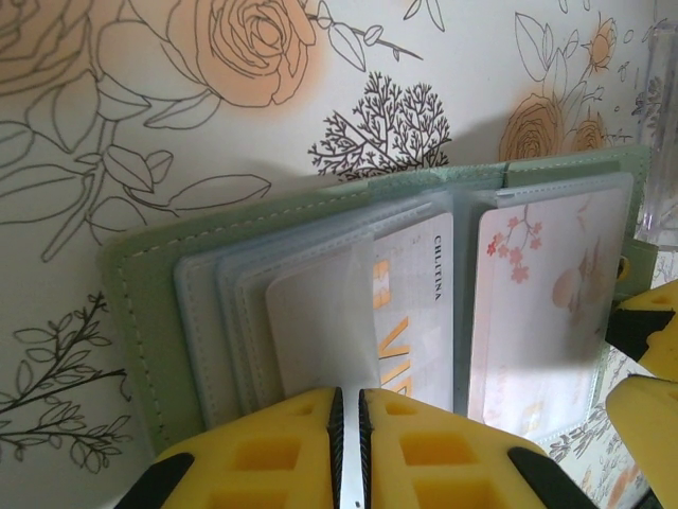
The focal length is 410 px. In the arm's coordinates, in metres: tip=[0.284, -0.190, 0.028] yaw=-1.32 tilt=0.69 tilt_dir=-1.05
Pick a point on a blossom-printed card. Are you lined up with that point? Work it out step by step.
Blossom-printed card: at (549, 253)
Where the gripper would land if it went straight down: (312, 377)
Error right in the picture ≈ 0.067 m
Error up in the picture ≈ 0.024 m
Picture right, in the arm's axes = (cos(yaw), sin(yaw)) = (cos(-1.32), sin(-1.32)) = (0.248, -0.969)
Picture up, in the arm's axes = (-sin(yaw), cos(yaw)) = (0.969, 0.248)
Move = error right × picture right + error up × picture up = 0.067 × (0.248, -0.969) + 0.024 × (0.969, 0.248) = (0.040, -0.059) m
Target = tip + move = (0.284, -0.190) + (0.040, -0.059) = (0.324, -0.249) m
Distance to move = √(0.040² + (-0.059)²) = 0.071 m
Lined up (within 0.02 m)? 0.071 ≥ 0.02, so no
